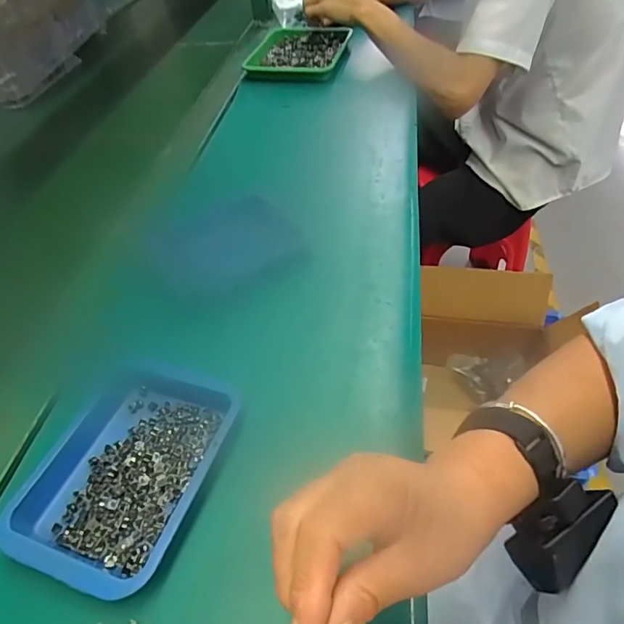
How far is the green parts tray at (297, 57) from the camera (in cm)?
88.8
